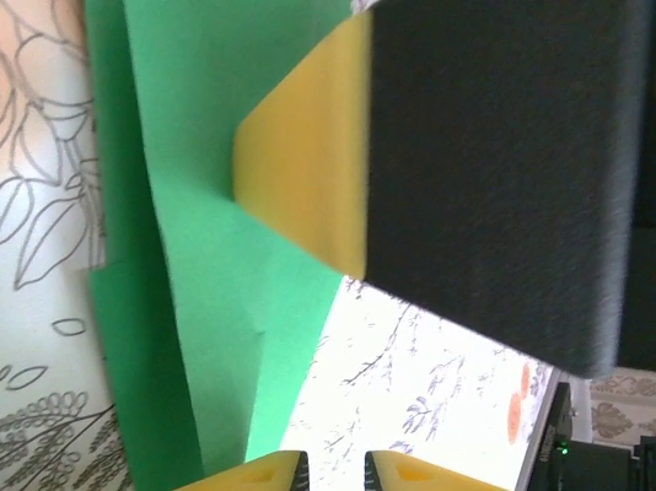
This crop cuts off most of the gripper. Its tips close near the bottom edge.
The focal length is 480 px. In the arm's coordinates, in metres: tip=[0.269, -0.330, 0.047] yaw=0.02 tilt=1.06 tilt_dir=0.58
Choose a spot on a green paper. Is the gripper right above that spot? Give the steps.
Green paper: at (252, 297)
Where the gripper would land: (235, 448)
Offset right in the image: about 0.004 m
Offset up in the image: about 0.035 m
Image right, in the arm's axes = (cos(yaw), sin(yaw)) = (cos(0.02), sin(0.02)) = (1.000, 0.020)
Image up, in the arm's axes = (-sin(yaw), cos(yaw)) = (-0.020, 1.000)
Move = offset right * image right + offset up * image up = 0.004 * (1.000, 0.020) + 0.035 * (-0.020, 1.000) = (0.003, 0.035) m
Goal = tip + move = (0.269, -0.330) + (0.003, 0.035) = (0.272, -0.295) m
Length of the move = sqrt(0.003^2 + 0.035^2) = 0.035 m
Lined up (within 0.02 m)? 0.035 >= 0.02, so no
